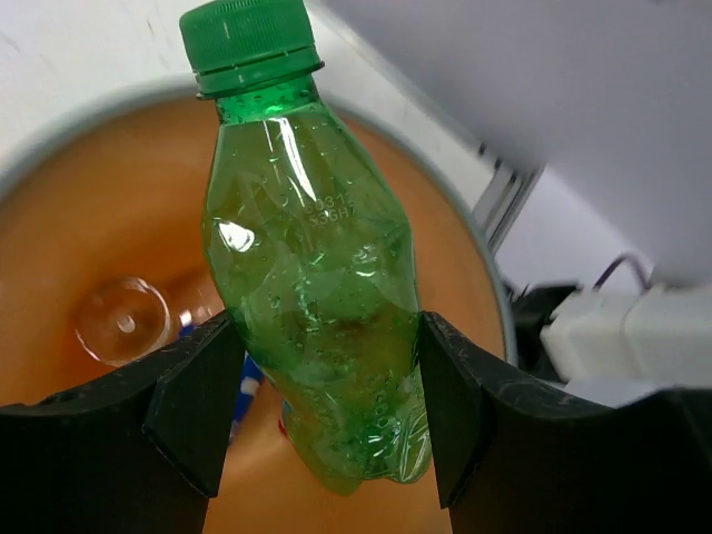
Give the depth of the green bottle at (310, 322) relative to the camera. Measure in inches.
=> 4.3 in.
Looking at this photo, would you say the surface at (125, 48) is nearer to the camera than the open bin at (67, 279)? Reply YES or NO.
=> NO.
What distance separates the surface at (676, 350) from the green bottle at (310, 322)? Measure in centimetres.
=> 27.3 cm.
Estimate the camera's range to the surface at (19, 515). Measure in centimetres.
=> 5.2 cm.
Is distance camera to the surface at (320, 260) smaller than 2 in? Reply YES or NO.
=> NO.
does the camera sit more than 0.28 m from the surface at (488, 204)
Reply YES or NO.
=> YES.
